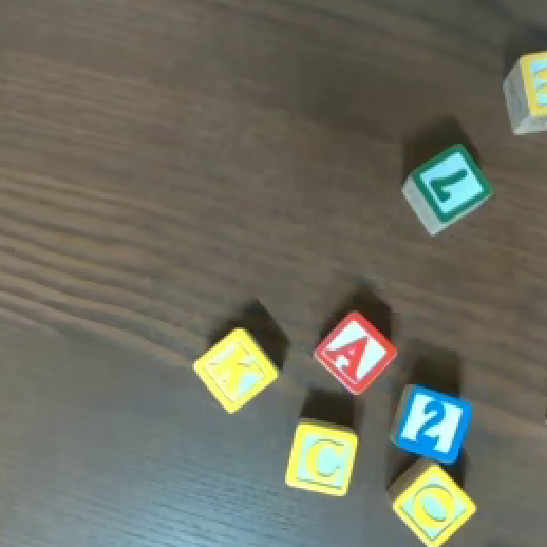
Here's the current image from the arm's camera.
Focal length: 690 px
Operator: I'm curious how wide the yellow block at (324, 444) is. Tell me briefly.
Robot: 2.9 centimeters or so.
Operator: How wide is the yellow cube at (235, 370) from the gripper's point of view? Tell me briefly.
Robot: It measures about 3.1 centimeters.
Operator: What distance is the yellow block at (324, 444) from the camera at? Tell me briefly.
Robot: It's roughly 32.4 centimeters from the lens.
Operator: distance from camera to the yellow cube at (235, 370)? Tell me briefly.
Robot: It's 32.7 centimeters away.
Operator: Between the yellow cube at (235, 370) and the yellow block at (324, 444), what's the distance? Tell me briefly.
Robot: 5.4 centimeters or so.
